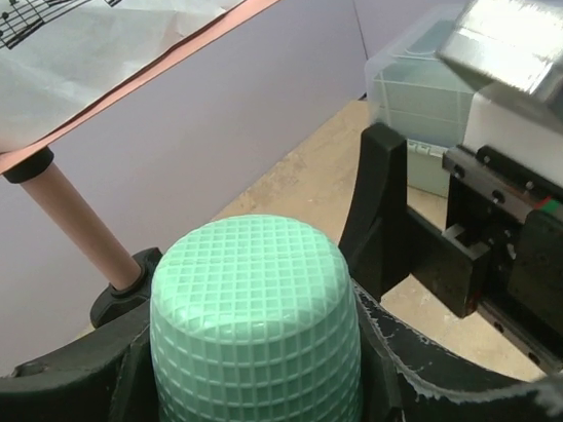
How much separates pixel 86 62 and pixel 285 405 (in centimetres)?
13.8

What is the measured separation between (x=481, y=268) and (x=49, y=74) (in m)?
0.190

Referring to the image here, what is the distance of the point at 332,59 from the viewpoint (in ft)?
2.906

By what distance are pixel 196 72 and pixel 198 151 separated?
12.9cm

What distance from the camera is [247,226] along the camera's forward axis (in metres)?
0.102

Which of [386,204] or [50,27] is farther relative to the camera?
[386,204]

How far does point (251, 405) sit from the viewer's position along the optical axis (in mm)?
76

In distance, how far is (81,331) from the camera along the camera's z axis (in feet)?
0.313

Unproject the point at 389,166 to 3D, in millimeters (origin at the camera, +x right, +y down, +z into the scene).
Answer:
(46, -19, 189)

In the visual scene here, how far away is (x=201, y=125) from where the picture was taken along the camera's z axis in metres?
0.745

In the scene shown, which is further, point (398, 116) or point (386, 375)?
point (398, 116)

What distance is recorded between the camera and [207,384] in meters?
0.077

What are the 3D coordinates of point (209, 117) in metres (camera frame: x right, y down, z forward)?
(-0.122, -0.158, 0.750)

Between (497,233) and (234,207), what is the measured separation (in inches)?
25.69

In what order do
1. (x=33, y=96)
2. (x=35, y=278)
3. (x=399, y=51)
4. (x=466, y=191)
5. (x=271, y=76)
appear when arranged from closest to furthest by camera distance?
1. (x=33, y=96)
2. (x=466, y=191)
3. (x=399, y=51)
4. (x=35, y=278)
5. (x=271, y=76)

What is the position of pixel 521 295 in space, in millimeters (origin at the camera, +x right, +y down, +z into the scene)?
(95, 33, 172)

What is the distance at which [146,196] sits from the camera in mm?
721

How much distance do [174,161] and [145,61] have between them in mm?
575

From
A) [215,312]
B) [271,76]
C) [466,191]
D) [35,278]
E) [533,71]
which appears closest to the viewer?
[215,312]

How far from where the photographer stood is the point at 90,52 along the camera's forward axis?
0.524 feet

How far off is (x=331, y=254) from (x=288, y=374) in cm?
2.7

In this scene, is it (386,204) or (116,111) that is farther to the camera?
(116,111)

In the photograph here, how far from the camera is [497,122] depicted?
16.2 cm
